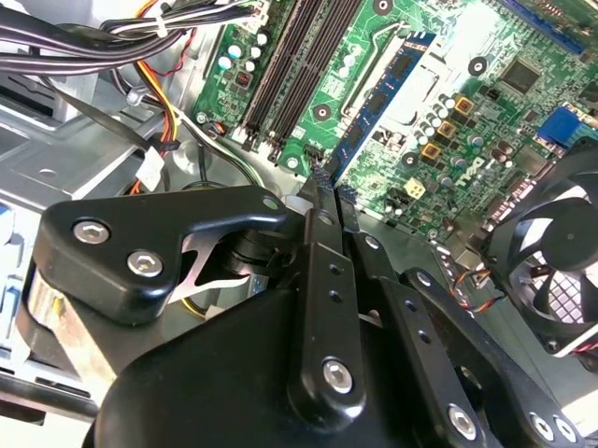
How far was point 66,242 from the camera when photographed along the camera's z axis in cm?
6.9

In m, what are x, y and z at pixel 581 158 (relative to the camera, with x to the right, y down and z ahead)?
(0.160, -0.036, 0.207)

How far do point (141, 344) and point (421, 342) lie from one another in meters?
0.057

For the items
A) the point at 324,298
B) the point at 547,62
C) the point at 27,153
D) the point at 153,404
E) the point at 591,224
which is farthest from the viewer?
the point at 547,62

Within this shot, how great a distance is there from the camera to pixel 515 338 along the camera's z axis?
0.765 ft

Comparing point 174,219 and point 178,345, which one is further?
point 174,219

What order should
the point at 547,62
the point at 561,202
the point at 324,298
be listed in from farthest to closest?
the point at 547,62
the point at 561,202
the point at 324,298

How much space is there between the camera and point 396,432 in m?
0.065

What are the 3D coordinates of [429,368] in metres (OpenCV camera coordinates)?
(0.026, 0.029, 0.073)

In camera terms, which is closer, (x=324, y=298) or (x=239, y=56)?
(x=324, y=298)

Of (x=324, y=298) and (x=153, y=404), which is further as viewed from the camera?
(x=324, y=298)

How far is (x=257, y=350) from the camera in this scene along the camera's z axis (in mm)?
69

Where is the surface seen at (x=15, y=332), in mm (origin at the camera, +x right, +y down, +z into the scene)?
(-127, 50, 165)

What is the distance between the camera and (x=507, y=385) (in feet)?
0.278

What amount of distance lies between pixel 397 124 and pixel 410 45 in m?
0.090

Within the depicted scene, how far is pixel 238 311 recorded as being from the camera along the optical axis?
0.077 meters

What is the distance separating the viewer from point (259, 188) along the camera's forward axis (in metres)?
0.120

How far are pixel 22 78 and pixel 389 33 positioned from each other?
248 mm

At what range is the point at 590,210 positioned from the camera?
0.191 m

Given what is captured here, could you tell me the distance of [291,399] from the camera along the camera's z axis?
2.43 inches

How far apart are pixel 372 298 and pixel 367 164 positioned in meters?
0.191

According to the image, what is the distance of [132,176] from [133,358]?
214 mm

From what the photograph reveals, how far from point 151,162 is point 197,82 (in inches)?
3.35
